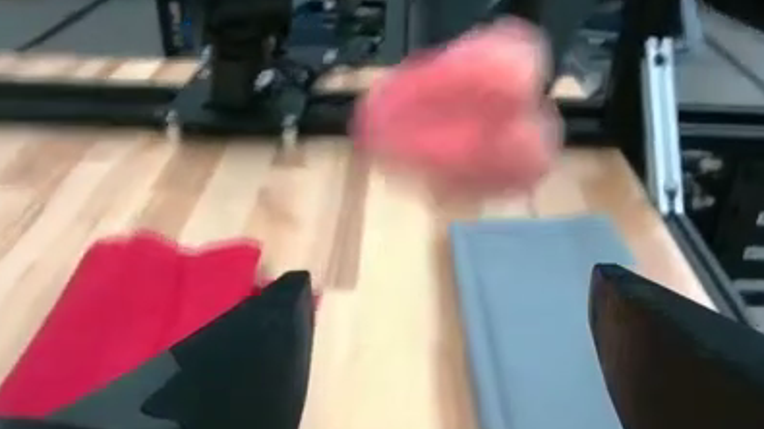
what sideways move puts the gripper in line with the red cloth at (149,288)? (in centimetres) Leave out the unit. Positive means left.
+15.9
How close are the fingertips to the pink toy, distance-wise? (in centimetres) Leave out the unit.
3.4
Tell me the distance from the camera to the red cloth at (149,288). (in centimetres) Leave out the unit.
38.3
